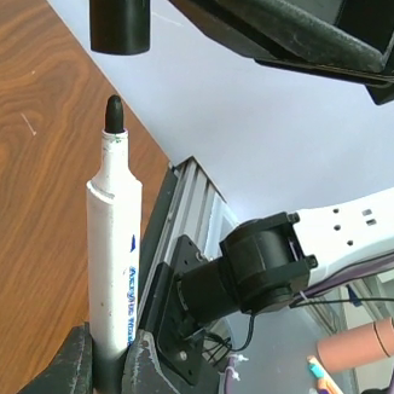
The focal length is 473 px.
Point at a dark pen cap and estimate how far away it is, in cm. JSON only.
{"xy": [119, 14], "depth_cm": 9.2}
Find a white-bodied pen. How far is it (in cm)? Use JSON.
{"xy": [110, 259], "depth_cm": 11.0}
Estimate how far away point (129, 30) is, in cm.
9.3
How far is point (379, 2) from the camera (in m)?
0.123
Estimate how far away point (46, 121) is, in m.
0.487
